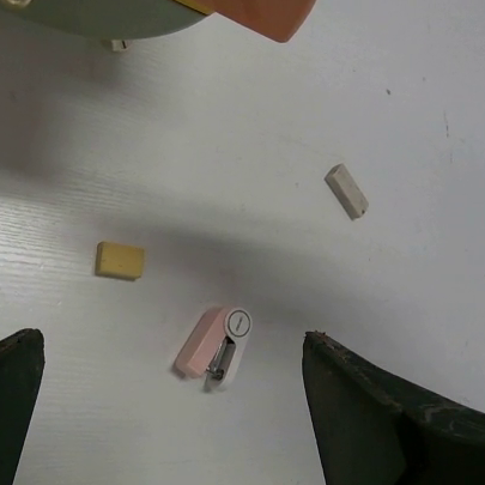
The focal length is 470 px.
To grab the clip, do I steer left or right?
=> right
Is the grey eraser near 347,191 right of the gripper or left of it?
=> right
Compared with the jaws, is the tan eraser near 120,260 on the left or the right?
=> left
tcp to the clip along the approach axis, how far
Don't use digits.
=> four inches
